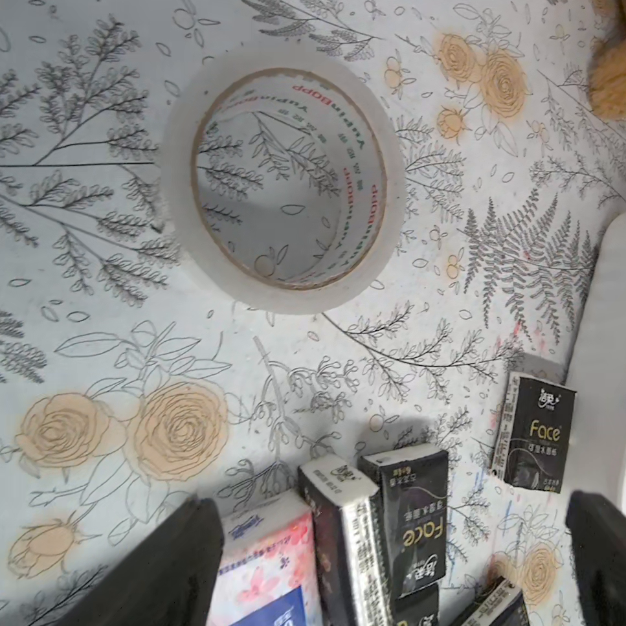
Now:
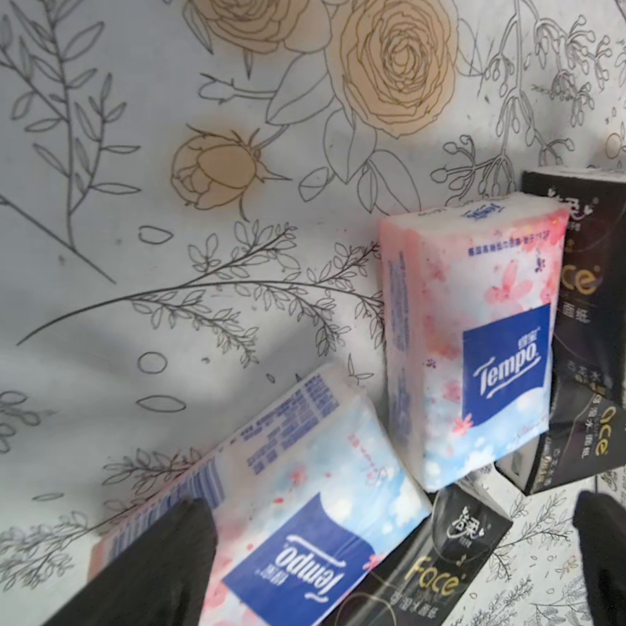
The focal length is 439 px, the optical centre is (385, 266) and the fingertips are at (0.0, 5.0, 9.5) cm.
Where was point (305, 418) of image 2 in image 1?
out of view
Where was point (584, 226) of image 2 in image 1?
[319, 522]
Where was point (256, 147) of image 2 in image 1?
[73, 523]
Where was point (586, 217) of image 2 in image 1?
[319, 516]
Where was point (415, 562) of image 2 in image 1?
out of view
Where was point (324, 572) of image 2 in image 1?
out of view
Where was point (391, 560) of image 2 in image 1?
out of view
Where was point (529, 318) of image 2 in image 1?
[280, 603]
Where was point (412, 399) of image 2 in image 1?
out of view
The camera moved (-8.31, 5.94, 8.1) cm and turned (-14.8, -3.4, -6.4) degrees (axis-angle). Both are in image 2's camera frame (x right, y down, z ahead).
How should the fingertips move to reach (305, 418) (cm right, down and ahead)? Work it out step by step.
Same point in image 1: out of view, so can't triangulate
Estimated depth ≈ 11.5 cm
Right of the camera ≈ -2.1 cm
Down from the camera ≈ 3.7 cm
From the fingertips = (right, down, depth) − fingertips = (-2.1, 3.7, 11.5) − (0.0, 5.0, 9.5) = (-2.1, -1.3, 2.0) cm
Would closing now pinch that exact spot? no
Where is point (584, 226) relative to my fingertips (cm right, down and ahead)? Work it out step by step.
Same point in image 1: (319, 522)
Lens distortion: small
Corrected for the turn = (319, 522) rotated by (14.8, 3.4, 6.4) degrees = (332, 380)
Parallax in x = 332 − 584 = -252 px
Pixels from centre = 332 − 385 = -53 px
Depth = (focal length × move right − pixels from centre × move ahead) / parallax = (439 × (-8.31) − (-53) × 8.1) / (-252) = (-3648.09 − (-429.3)) / (-252) = -3218.79 / (-252) = 12.8 cm
Right of the camera = (x − centre x) × depth / focal length = (584 − 385) × 12.8 / 439 = 5.8 cm
Down from the camera = (y − centre y) × depth / focal length = (226 − 266) × 12.8 / 439 = -1.2 cm
From the fingertips = (right, down, depth) − fingertips = (5.8, -1.2, 12.8) − (0.0, 5.0, 9.5) = (5.8, -6.2, 3.3) cm
Would closing now pinch that exact spot? no
